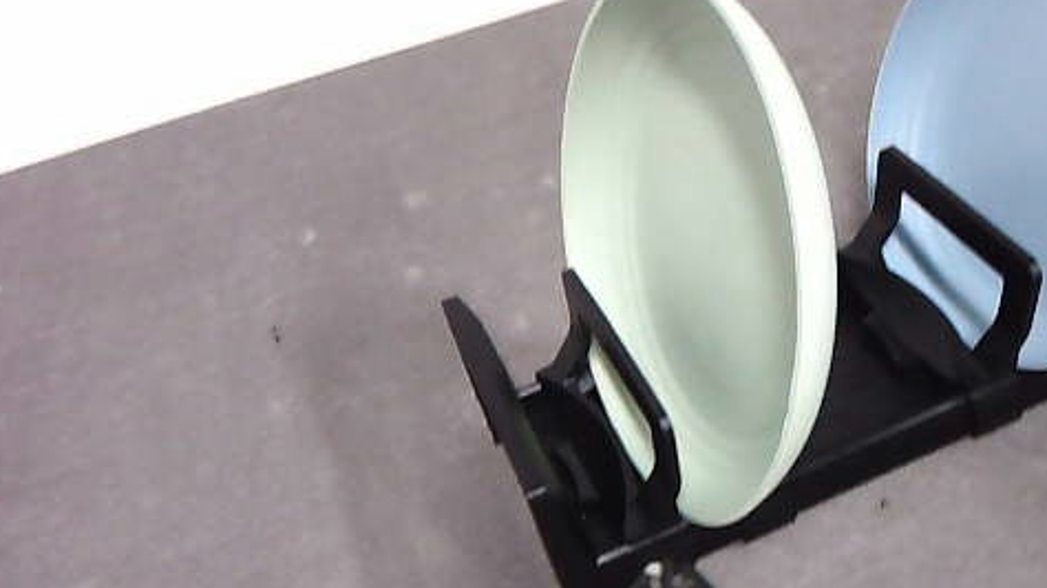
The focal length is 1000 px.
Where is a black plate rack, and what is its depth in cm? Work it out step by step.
Pixel: (908, 390)
Edges: (889, 150), (983, 431)
Apparent size = √((983 − 889)² + (431 − 150)²) = 296 px
Real size ≈ 13.2 cm
Depth = focal length × real size ÷ apparent size = 1000 × 13.2 ÷ 296 = 44.6 cm
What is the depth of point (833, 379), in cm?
45.6
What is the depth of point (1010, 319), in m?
0.40
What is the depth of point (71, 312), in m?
0.58
